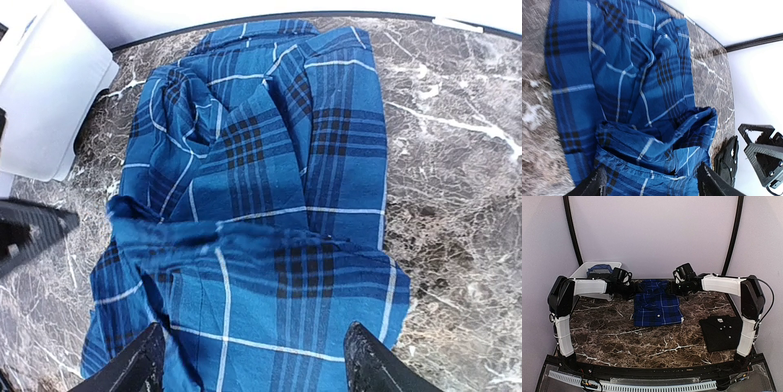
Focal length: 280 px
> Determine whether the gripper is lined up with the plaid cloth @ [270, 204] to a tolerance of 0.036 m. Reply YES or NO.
YES
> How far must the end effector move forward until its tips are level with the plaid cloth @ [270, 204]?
0.130 m
